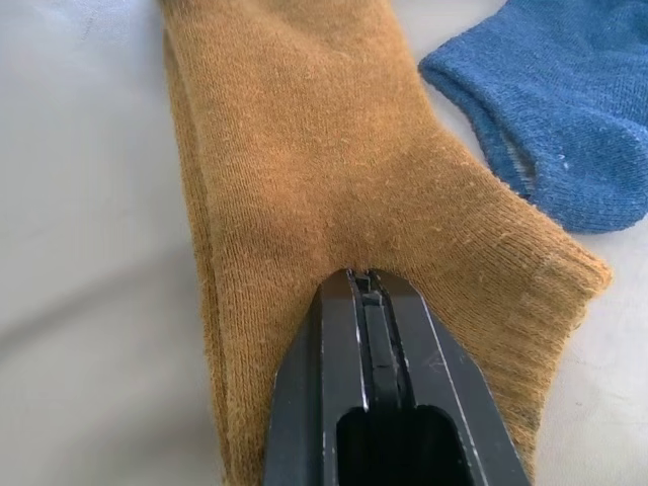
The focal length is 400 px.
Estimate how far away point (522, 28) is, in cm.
15.8
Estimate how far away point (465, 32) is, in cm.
15.4
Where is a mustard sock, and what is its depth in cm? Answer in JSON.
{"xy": [335, 183], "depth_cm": 10.5}
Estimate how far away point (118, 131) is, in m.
0.125
